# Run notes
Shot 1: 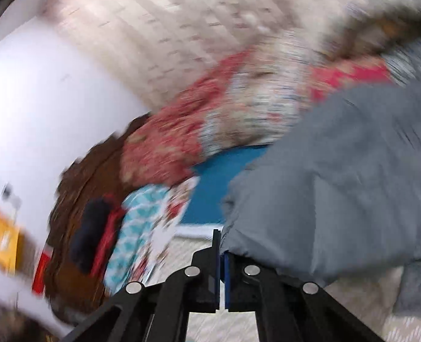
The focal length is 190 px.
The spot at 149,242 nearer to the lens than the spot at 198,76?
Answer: Yep
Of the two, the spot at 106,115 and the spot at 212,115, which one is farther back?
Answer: The spot at 106,115
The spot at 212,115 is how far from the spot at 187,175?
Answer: 31.7 cm
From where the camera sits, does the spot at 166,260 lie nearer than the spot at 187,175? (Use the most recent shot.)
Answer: Yep
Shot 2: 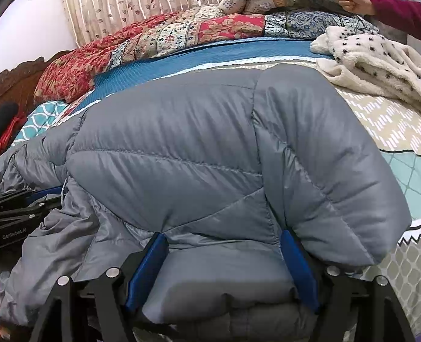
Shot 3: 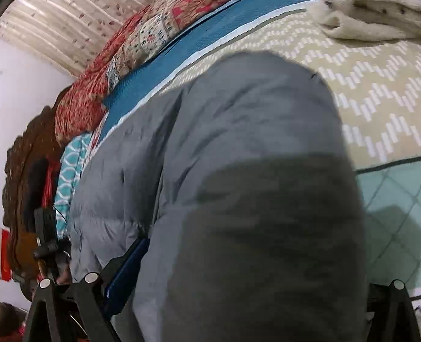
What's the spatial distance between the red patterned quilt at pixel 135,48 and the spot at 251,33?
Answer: 56.2 cm
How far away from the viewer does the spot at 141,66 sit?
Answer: 65.6 cm
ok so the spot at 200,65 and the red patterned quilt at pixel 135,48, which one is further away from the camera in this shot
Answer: The red patterned quilt at pixel 135,48
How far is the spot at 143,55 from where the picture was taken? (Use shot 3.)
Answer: 60.1 cm
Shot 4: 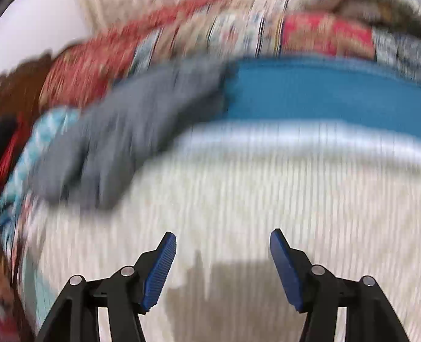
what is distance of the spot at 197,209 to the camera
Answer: 19.6 cm
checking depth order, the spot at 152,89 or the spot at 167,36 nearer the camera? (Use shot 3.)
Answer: The spot at 152,89
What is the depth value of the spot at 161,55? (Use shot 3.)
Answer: 56.7 cm
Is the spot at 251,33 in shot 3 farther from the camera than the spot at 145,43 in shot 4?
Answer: Nope
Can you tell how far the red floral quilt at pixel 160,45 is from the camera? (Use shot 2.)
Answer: 60.9 cm
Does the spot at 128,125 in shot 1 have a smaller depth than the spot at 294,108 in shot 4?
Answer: Nope
